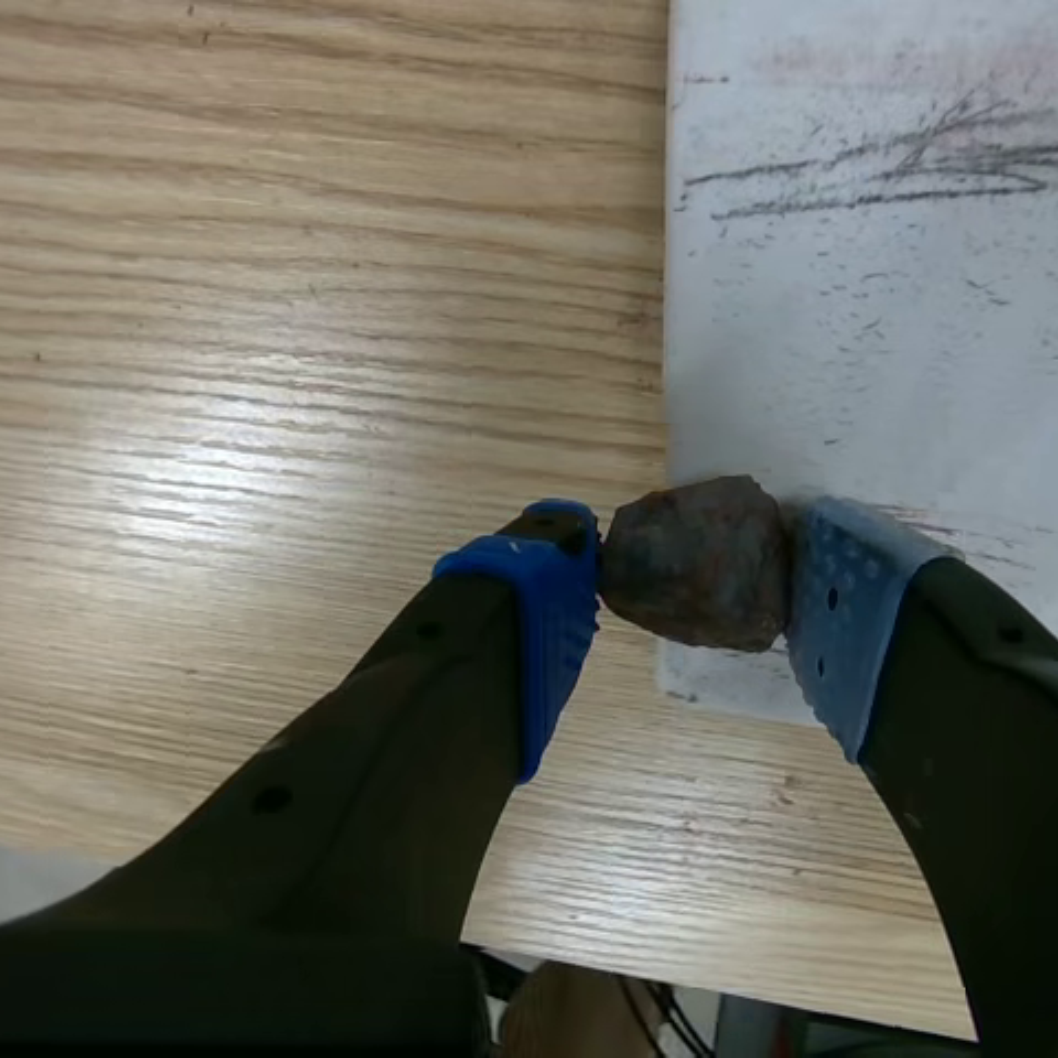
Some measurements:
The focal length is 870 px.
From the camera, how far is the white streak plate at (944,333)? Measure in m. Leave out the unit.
0.099

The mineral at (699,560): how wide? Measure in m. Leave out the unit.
0.030

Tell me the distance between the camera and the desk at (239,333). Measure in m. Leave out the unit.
0.133

